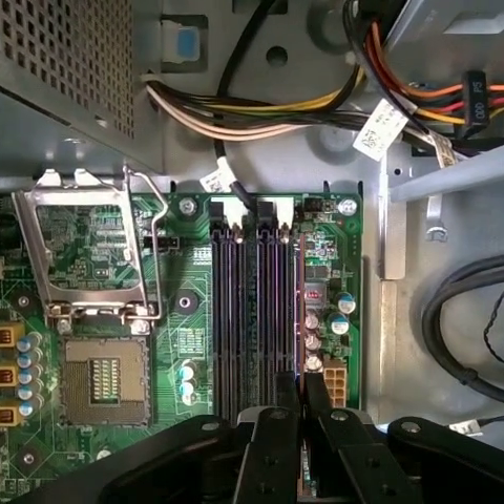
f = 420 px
Distance, the empty processor socket at pixel (104, 383) to the green motherboard at pixel (188, 316)?
(A) 5.1 centimeters
(B) 8.9 centimeters
A
Could you tell me the width of the empty processor socket?
(A) 0.5 centimeters
(B) 2.1 centimeters
(C) 1.1 centimeters
(D) 4.1 centimeters
D
